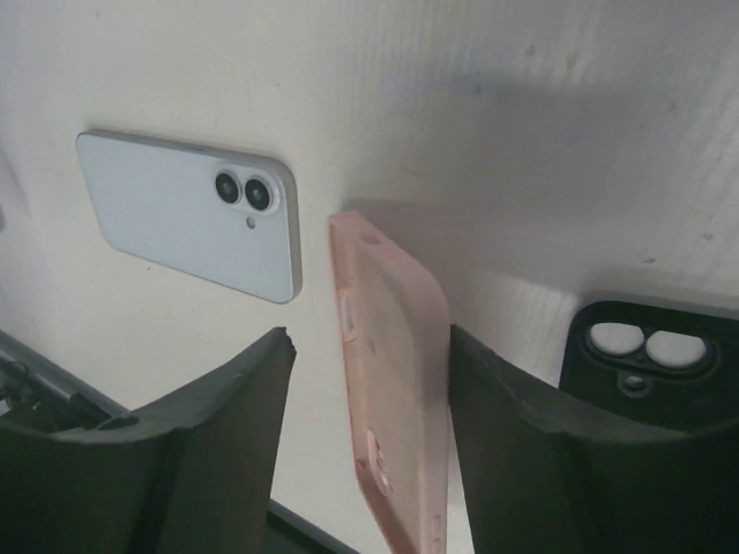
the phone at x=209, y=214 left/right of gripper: left
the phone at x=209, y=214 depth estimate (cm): 22.0
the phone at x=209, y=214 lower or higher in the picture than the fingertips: higher
